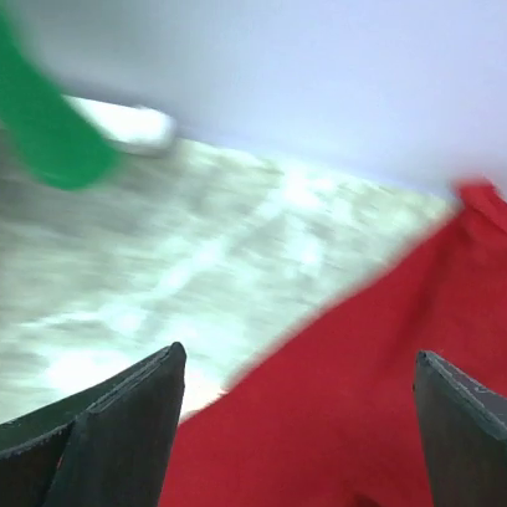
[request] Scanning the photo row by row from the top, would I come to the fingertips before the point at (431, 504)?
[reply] Yes.
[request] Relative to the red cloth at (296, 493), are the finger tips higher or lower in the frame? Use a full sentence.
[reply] The finger tips are higher in the frame.
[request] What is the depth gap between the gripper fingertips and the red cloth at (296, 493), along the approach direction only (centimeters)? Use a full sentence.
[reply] Along where the gripper points, the separation between its tips and the red cloth is 2.8 centimetres.
